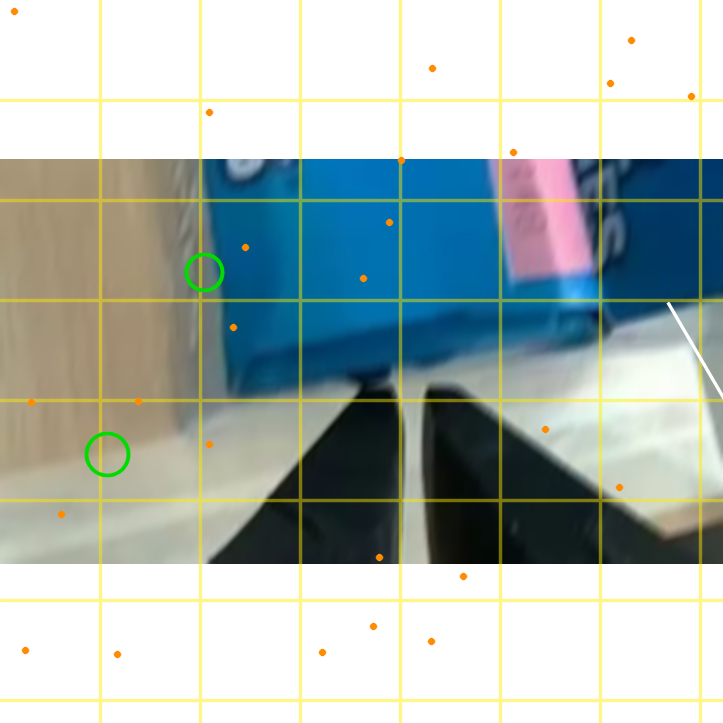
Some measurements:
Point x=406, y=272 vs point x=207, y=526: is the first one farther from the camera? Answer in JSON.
{"estimate": false}
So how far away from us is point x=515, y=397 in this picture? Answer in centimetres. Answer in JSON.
{"estimate_cm": 22.1}
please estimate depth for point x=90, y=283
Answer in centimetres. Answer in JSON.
{"estimate_cm": 20.3}
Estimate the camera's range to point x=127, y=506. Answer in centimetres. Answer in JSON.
{"estimate_cm": 20.0}
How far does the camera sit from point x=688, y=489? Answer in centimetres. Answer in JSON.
{"estimate_cm": 22.8}
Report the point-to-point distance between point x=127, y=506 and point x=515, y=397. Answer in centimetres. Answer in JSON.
{"estimate_cm": 9.4}
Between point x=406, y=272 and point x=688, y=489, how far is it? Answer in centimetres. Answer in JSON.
{"estimate_cm": 16.3}
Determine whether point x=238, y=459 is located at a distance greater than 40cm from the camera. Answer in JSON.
{"estimate": false}
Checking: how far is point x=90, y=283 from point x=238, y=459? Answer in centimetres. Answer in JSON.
{"estimate_cm": 5.2}
